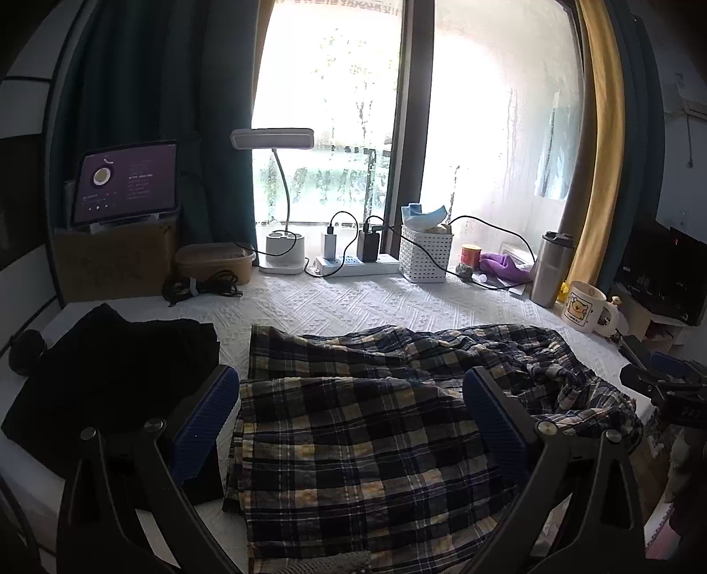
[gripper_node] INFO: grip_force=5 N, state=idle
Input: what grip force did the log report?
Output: The log reported a grip force of 5 N.
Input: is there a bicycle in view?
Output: No, there's no bicycle in view.
Input: Are the camera and the point at (485, 233) more than 160 centimeters apart? Answer yes or no.
Output: no
Input: By what amount is the point at (274, 103) deeper than the point at (164, 413)?
Output: From the camera, the point at (274, 103) is more distant than the point at (164, 413) by 31.2 centimeters.
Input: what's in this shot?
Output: A gripper's jaws reach over a white-covered table with plaid fabric and a folded black garment on it, with a lamp, power strip, tablet-like screen and mug near a bright window.
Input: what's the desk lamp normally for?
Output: lighting up a work surface
